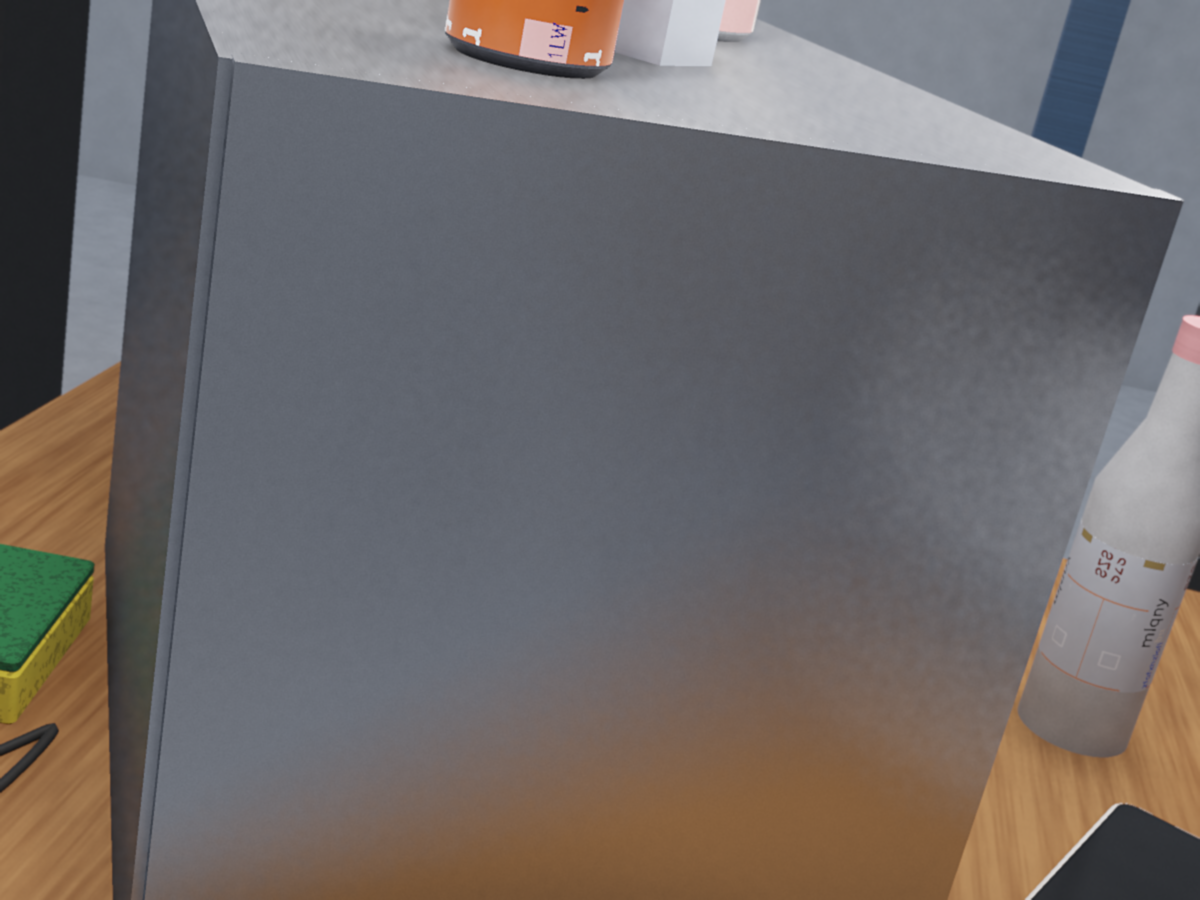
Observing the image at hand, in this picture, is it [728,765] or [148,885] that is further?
[728,765]

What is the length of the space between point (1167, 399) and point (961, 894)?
26.7 cm

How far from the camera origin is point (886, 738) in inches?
21.35

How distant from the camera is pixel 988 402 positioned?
49.6cm

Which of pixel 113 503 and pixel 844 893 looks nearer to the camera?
pixel 844 893

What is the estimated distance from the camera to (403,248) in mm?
419

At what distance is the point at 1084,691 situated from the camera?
2.642 ft

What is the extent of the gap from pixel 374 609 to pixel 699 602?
4.11 inches

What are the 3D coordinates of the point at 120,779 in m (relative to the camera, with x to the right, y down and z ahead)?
(-0.177, 0.122, 0.573)

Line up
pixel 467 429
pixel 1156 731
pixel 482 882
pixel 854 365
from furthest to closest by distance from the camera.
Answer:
pixel 1156 731 > pixel 482 882 > pixel 854 365 > pixel 467 429

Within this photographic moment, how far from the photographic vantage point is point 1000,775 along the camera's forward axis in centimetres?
78.0

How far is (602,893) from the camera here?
53.3cm

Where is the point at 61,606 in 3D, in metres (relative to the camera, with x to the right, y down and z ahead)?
(-0.241, 0.070, 0.693)

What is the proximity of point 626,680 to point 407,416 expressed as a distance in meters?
0.12

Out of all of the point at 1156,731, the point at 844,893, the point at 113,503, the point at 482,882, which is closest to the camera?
the point at 482,882

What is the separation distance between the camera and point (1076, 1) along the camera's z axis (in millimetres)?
2463

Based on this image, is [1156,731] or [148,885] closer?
[148,885]

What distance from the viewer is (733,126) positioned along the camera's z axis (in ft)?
1.48

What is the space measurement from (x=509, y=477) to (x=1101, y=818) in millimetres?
430

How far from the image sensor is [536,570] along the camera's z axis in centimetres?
47.3

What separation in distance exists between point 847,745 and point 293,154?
28.0 cm

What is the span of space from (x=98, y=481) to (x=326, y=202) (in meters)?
0.53

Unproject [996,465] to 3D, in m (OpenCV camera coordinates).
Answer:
(0.130, 0.005, 0.508)
